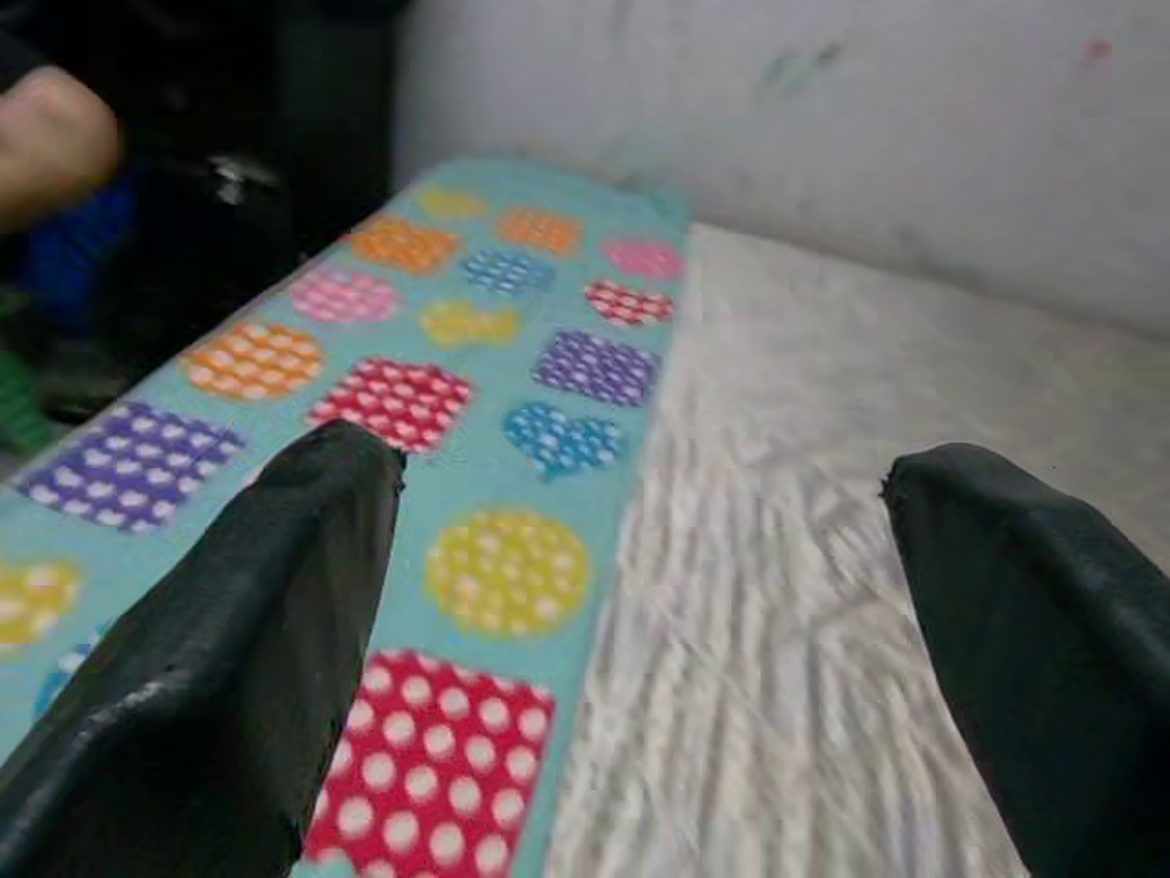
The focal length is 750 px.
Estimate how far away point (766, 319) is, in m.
1.048
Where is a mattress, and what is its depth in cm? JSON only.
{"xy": [765, 730], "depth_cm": 51.7}
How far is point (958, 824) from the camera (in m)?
0.486
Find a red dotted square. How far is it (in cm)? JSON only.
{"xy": [408, 403], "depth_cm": 74.2}
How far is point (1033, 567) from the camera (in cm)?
7.1
